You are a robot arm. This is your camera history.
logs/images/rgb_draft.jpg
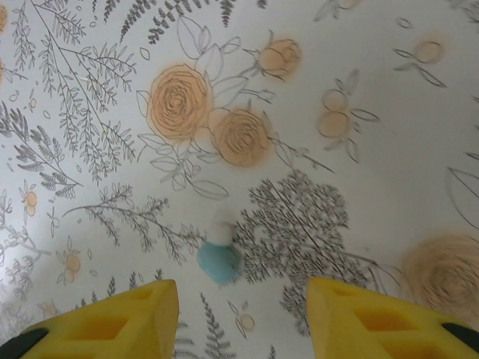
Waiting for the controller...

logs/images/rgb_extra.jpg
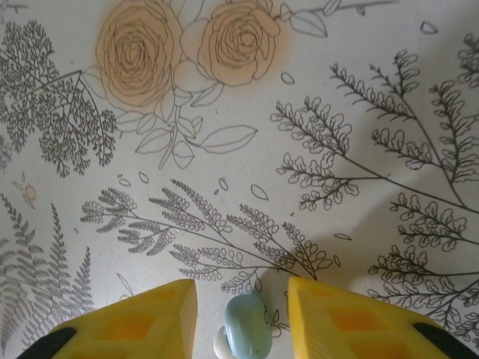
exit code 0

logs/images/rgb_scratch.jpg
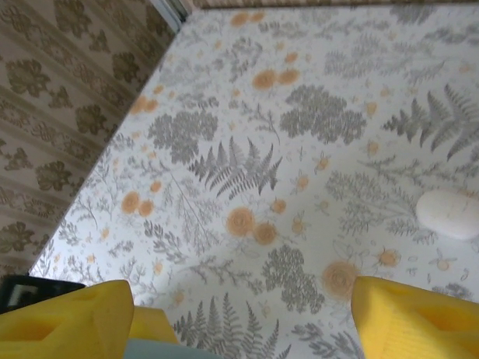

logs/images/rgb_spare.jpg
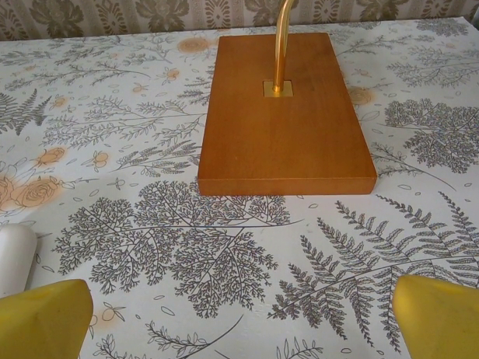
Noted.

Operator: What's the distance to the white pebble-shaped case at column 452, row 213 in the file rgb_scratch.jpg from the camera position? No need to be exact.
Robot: 11 inches.
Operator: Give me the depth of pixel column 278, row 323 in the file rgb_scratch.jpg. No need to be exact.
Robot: 13 inches.
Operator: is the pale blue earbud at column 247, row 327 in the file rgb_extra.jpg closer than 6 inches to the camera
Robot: Yes.
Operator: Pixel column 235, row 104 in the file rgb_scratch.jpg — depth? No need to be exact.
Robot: 20 inches.
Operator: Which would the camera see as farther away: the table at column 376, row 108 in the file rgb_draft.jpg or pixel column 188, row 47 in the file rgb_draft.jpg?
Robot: Pixel column 188, row 47 in the file rgb_draft.jpg.
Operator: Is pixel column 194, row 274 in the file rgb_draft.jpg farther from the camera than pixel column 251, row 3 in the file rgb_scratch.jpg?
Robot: No.
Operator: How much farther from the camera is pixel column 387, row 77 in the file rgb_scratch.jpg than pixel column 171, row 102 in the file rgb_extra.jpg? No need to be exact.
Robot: 12 inches.
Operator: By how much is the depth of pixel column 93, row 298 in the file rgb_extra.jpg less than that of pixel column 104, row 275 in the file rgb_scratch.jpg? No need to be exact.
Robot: 13 inches.
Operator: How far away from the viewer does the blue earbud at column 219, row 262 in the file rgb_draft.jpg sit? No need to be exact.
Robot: 5 inches.
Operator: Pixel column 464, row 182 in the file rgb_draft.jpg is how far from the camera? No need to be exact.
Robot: 4 inches.
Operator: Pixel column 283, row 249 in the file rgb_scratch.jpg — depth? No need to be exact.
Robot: 15 inches.
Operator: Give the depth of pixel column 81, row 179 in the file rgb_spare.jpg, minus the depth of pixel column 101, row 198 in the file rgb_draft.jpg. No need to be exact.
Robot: 2 inches.
